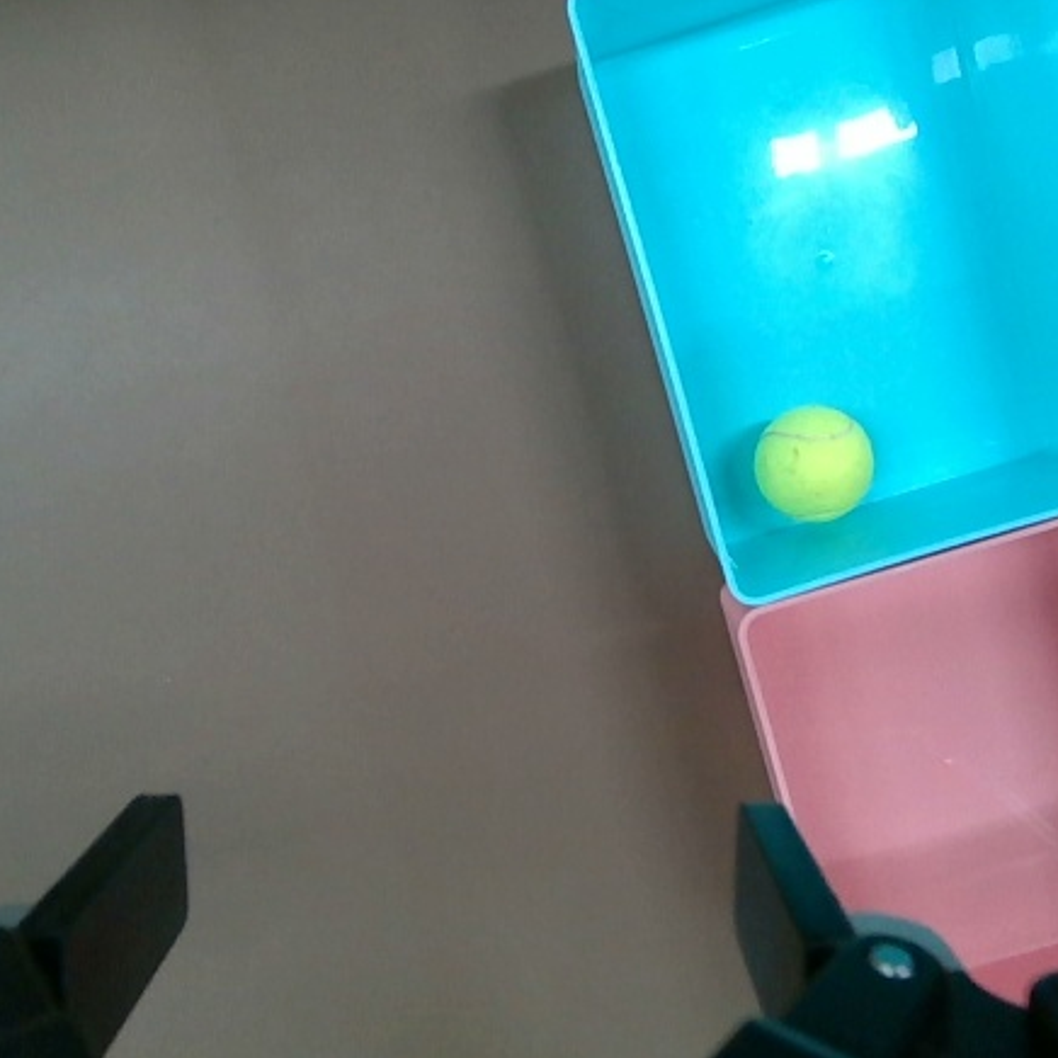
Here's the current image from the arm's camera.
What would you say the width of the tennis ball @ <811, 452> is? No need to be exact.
about 6 cm
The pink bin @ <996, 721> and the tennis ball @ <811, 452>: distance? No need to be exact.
about 23 cm
